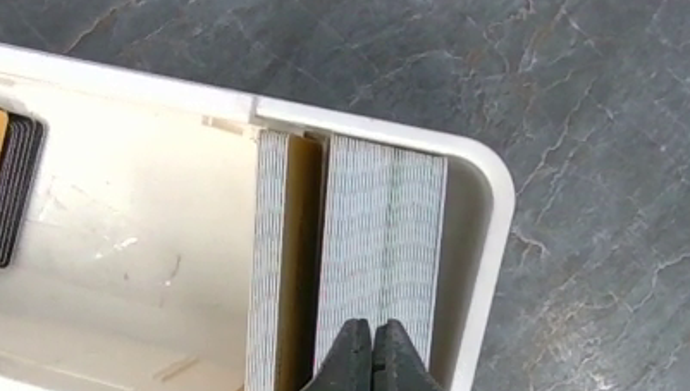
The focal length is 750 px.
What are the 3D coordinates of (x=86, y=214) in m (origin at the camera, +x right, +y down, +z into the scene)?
(-0.091, 0.007, 0.269)

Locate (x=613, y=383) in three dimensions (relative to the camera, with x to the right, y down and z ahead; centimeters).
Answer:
(8.9, 6.2, 23.6)

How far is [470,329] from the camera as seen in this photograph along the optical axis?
0.187 m

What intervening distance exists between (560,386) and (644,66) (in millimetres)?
107

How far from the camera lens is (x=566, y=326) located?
24.0cm

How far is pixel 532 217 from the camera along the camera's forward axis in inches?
9.53

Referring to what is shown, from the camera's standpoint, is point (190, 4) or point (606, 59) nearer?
point (606, 59)

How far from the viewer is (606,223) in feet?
0.779

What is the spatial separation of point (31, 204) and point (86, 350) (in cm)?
6.1

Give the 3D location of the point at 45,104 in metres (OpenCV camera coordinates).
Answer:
(-0.105, -0.032, 0.271)

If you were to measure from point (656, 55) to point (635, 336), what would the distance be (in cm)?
9.0

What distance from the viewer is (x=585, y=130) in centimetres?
23.9

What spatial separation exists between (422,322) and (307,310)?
4.3cm

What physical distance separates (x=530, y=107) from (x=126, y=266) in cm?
15.0

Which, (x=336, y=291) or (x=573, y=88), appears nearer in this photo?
(x=336, y=291)

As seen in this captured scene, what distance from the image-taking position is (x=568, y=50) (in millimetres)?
241

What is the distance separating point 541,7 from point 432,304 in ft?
0.363

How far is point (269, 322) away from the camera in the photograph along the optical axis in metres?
0.204

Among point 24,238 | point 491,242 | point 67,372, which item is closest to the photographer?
point 491,242

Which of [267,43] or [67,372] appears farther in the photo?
[267,43]

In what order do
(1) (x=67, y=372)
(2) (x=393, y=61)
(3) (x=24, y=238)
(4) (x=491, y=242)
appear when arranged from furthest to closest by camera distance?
1. (3) (x=24, y=238)
2. (2) (x=393, y=61)
3. (1) (x=67, y=372)
4. (4) (x=491, y=242)

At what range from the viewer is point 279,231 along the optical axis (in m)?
0.203

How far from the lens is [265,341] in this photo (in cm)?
20.4
